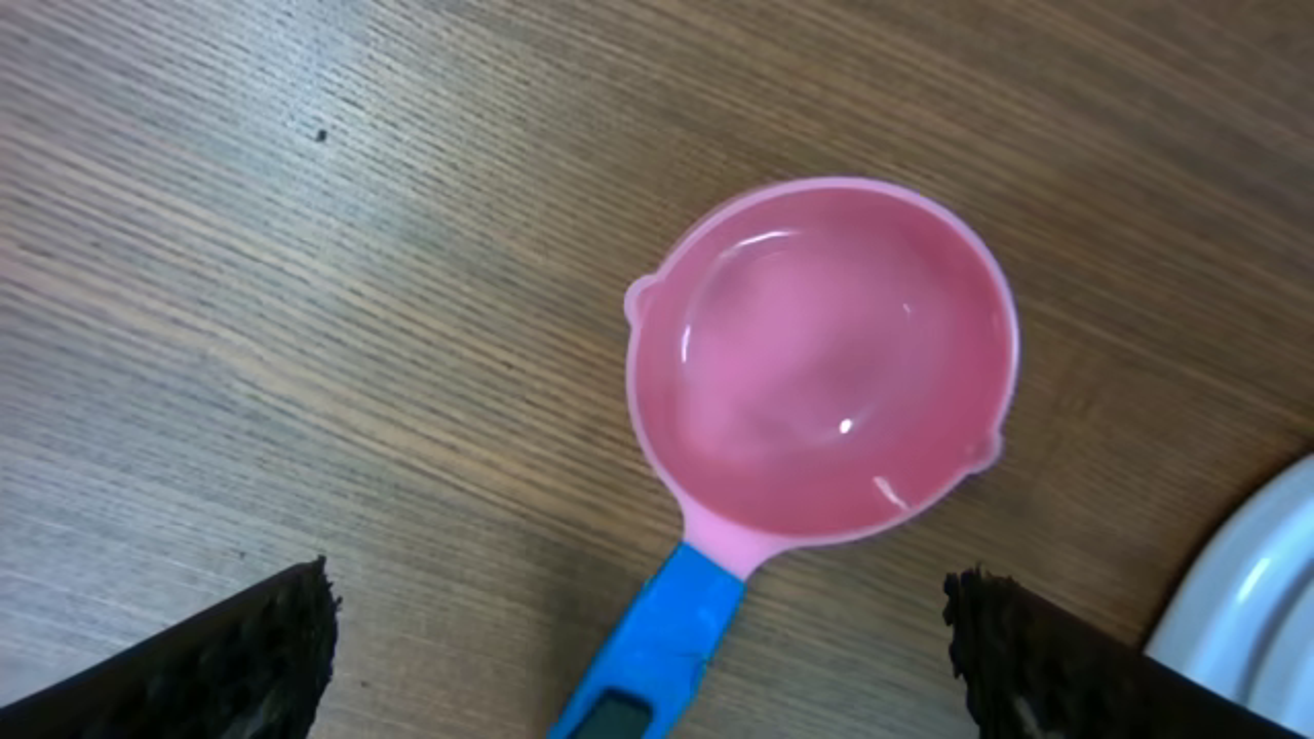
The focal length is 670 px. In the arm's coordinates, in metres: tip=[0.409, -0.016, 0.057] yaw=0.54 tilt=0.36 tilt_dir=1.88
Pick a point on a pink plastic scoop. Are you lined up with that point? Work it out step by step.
Pink plastic scoop: pixel (824, 360)
Spot straight below the gripper: (630, 480)
Error right in the image ~ 0.043 m
Error up in the image ~ 0.031 m
Image right, in the arm's axes = (cos(yaw), sin(yaw)) = (cos(0.54), sin(0.54)) = (0.858, 0.514)
Image up, in the arm's axes = (-sin(yaw), cos(yaw)) = (-0.514, 0.858)
Move = error right * image right + error up * image up = 0.043 * (0.858, 0.514) + 0.031 * (-0.514, 0.858) = (0.021, 0.049) m
New position = tip + move = (0.409, -0.016) + (0.021, 0.049) = (0.430, 0.033) m
Distance to move = sqrt(0.021**2 + 0.049**2) = 0.053 m
Lined up (within 0.02 m)? 0.053 >= 0.02, so no
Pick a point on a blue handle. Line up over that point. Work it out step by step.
Blue handle: pixel (637, 690)
Spot straight below the gripper: (630, 480)
Error right in the image ~ 0.002 m
Error up in the image ~ -0.044 m
Image right, in the arm's axes = (cos(yaw), sin(yaw)) = (cos(0.54), sin(0.54)) = (0.858, 0.514)
Image up, in the arm's axes = (-sin(yaw), cos(yaw)) = (-0.514, 0.858)
Move = error right * image right + error up * image up = 0.002 * (0.858, 0.514) + (-0.044) * (-0.514, 0.858) = (0.024, -0.037) m
New position = tip + move = (0.409, -0.016) + (0.024, -0.037) = (0.433, -0.053) m
Distance to move = sqrt(0.024**2 + (-0.037)**2) = 0.044 m
Lined up before the move (within 0.02 m)? 0.044 >= 0.02, so no
